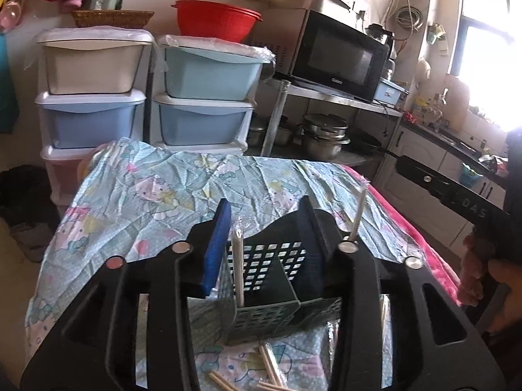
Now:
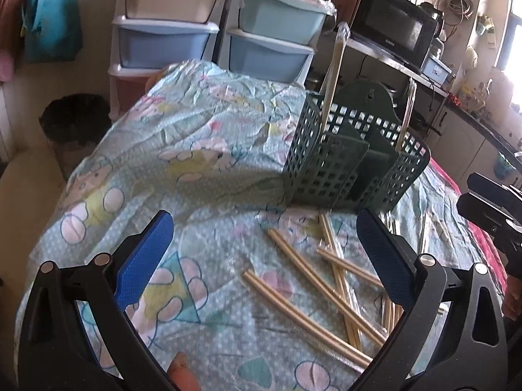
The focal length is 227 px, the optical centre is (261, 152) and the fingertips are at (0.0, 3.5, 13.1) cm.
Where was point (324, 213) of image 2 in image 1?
[264, 344]
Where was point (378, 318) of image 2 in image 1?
out of view
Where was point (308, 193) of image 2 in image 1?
[247, 327]
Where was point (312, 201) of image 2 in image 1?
[251, 333]
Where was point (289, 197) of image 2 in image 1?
[226, 333]
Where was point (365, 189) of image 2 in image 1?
[306, 316]
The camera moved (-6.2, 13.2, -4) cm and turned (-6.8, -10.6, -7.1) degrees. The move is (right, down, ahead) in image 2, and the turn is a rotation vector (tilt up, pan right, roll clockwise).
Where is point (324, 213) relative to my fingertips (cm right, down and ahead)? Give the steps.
Match in image 1: (264, 344)
Lens distortion: too large to triangulate
Estimated depth ≈ 26.9 cm
Right of the camera ≈ 7.9 cm
Down from the camera ≈ 7.6 cm
Offset = (right, down, depth) − fingertips = (7.9, 7.6, 26.9) − (0.0, 3.5, 13.1) = (7.9, 4.1, 13.8) cm
Is that point where the fingertips would close? no
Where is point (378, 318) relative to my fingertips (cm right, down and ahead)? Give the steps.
Match in image 1: out of view, so can't triangulate
Estimated depth ≈ 15.8 cm
Right of the camera ≈ 11.7 cm
Down from the camera ≈ 16.8 cm
Offset = (right, down, depth) − fingertips = (11.7, 16.8, 15.8) − (0.0, 3.5, 13.1) = (11.7, 13.3, 2.7) cm
Is that point where the fingertips would close? no
